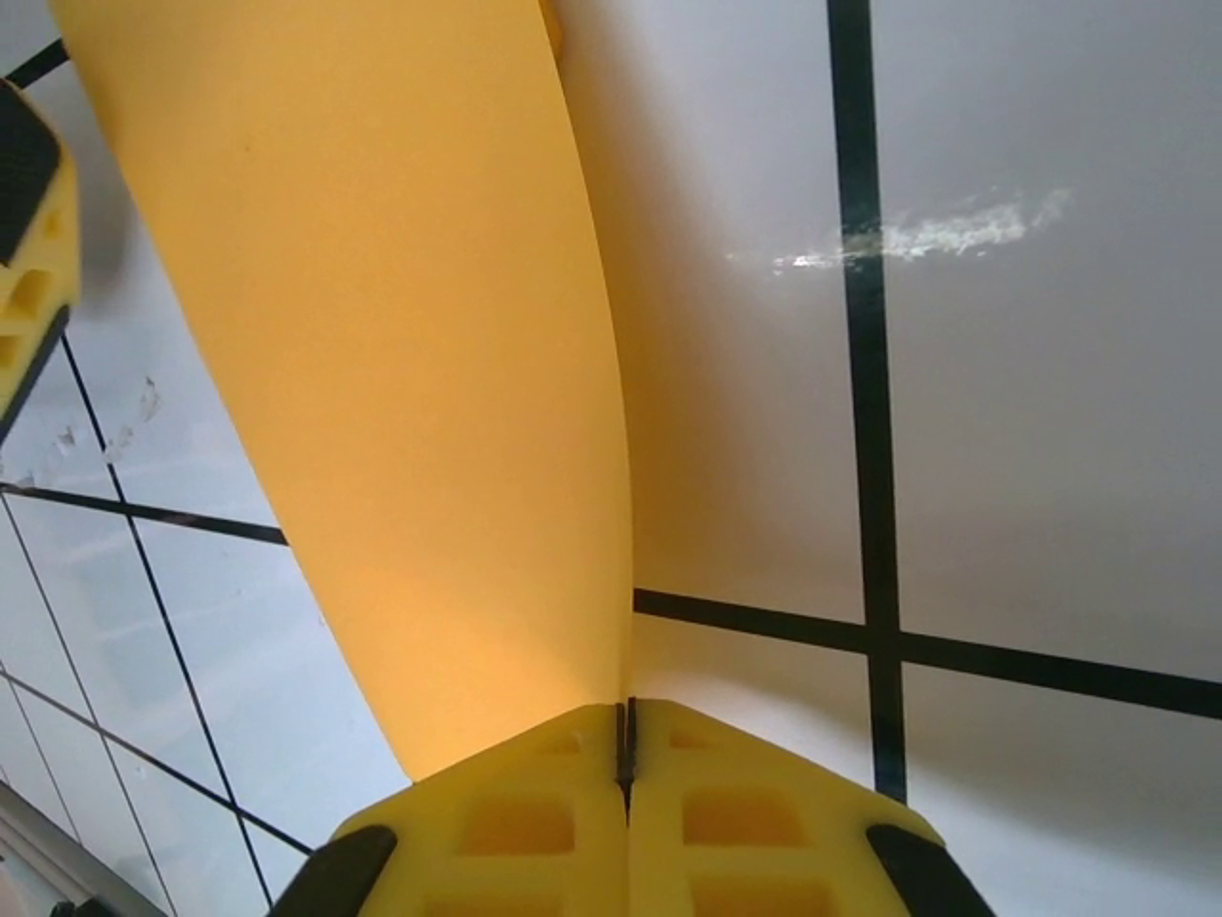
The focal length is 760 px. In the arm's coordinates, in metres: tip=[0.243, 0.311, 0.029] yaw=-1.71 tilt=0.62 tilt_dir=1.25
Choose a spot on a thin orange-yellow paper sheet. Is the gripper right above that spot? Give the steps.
Thin orange-yellow paper sheet: at (354, 172)
Spot straight below the gripper: (695, 675)
Offset right in the image: about -0.050 m
Offset up in the image: about 0.068 m
Image right, in the arm's axes = (cos(yaw), sin(yaw)) = (cos(-1.71), sin(-1.71)) = (-0.139, -0.990)
Image up, in the arm's axes = (-sin(yaw), cos(yaw)) = (0.990, -0.139)
Move = offset right * image right + offset up * image up = -0.050 * (-0.139, -0.990) + 0.068 * (0.990, -0.139) = (0.074, 0.040) m
Goal = tip + move = (0.243, 0.311) + (0.074, 0.040) = (0.317, 0.351) m
Length of the move = sqrt(0.074^2 + 0.040^2) = 0.084 m
Lined up (within 0.02 m)? 0.084 >= 0.02, so no
